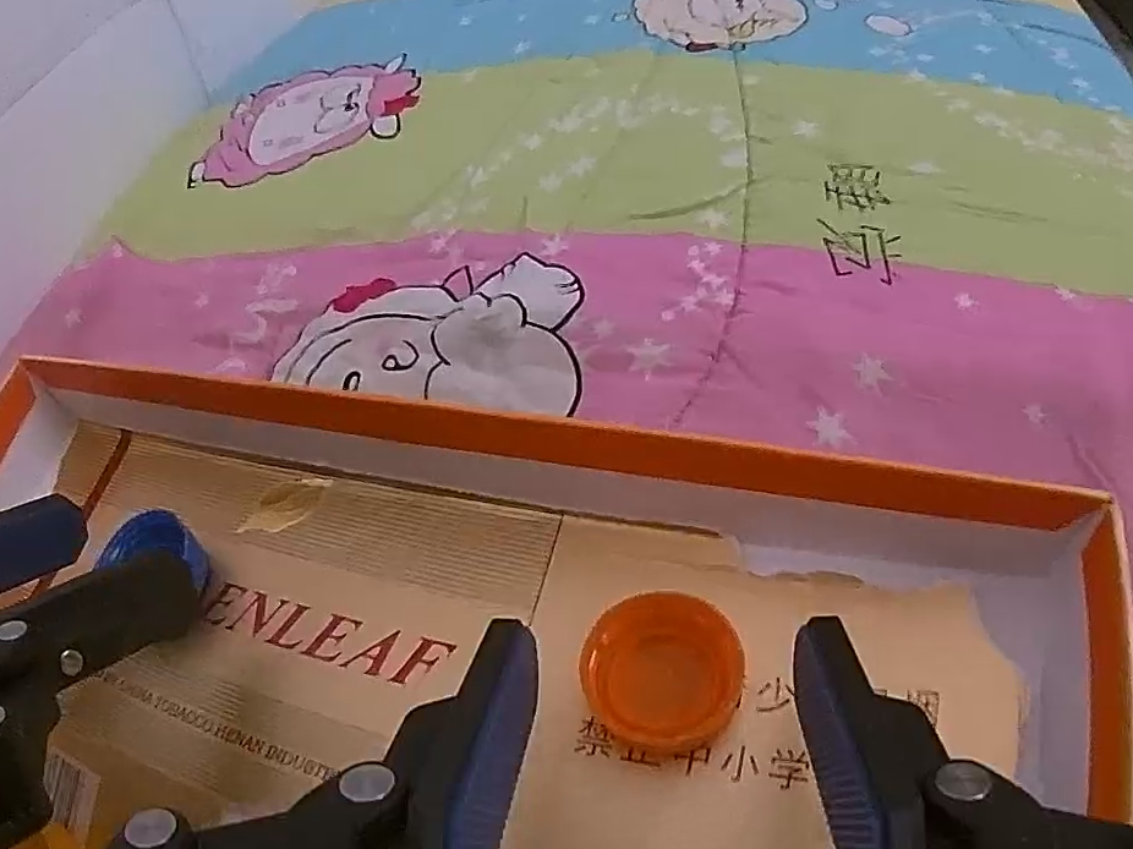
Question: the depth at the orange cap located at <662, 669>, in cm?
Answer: 14.2 centimeters.

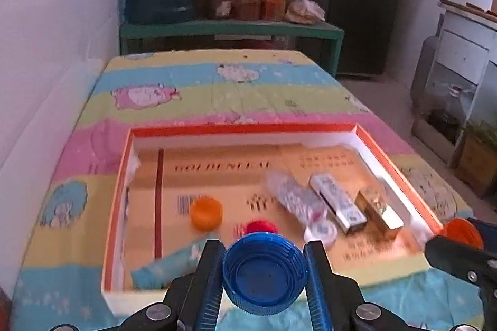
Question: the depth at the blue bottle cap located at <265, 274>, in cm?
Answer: 11.4 centimeters.

